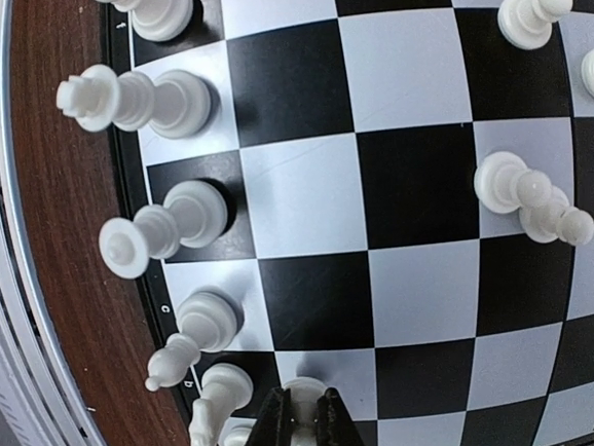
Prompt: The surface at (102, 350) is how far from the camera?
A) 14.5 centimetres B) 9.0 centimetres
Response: A) 14.5 centimetres

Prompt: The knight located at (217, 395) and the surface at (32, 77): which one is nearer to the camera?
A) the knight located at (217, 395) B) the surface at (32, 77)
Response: A) the knight located at (217, 395)

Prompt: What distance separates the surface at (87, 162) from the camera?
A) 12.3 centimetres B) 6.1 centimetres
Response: A) 12.3 centimetres

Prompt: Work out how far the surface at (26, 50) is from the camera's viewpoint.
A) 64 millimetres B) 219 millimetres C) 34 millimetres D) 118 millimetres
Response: D) 118 millimetres

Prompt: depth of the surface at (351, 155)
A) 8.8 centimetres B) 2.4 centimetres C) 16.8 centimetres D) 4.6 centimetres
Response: A) 8.8 centimetres

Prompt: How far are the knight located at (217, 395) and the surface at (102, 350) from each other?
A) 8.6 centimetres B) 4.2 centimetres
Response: A) 8.6 centimetres

